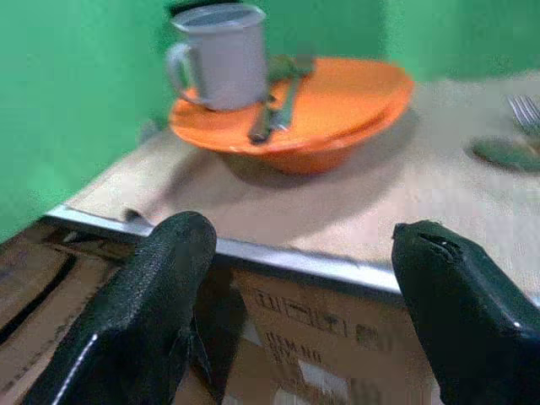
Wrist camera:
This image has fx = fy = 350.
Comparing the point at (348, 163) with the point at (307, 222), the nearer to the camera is the point at (307, 222).
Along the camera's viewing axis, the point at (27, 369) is 16.7 inches out.
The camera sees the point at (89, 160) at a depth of 16.0 inches.
